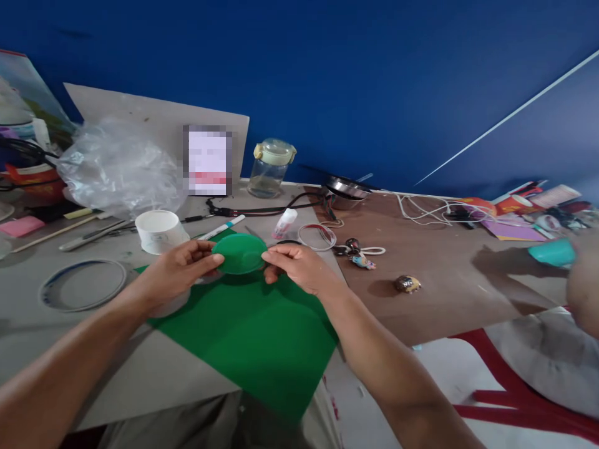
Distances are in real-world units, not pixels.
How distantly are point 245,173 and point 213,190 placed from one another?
0.385ft

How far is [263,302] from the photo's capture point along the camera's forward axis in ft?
0.962

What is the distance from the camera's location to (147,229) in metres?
0.254

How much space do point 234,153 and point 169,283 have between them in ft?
1.161

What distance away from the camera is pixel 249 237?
10.42 inches

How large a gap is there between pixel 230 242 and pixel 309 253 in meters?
0.108

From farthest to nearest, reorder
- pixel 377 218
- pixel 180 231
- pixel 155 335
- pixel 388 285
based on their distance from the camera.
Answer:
pixel 377 218 > pixel 388 285 > pixel 180 231 > pixel 155 335

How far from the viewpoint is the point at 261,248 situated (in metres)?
0.270

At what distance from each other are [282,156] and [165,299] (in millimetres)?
349

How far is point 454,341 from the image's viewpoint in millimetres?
1158

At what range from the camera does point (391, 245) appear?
48.9 centimetres

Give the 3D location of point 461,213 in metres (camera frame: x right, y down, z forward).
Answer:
(0.567, -0.053, 0.745)

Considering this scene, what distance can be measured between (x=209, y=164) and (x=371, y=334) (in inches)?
31.50

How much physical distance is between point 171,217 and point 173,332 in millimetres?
196

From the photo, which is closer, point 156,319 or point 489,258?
point 156,319

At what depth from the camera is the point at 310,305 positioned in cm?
32.0

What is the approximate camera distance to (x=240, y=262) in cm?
26.4

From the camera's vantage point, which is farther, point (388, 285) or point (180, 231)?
point (388, 285)

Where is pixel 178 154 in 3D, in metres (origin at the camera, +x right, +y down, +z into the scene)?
(-0.217, -0.166, 0.339)

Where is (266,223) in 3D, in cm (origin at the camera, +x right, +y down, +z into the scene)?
(-7.1, -0.4, 41.8)

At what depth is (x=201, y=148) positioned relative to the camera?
70.6 centimetres

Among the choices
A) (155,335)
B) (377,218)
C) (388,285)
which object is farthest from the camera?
(377,218)
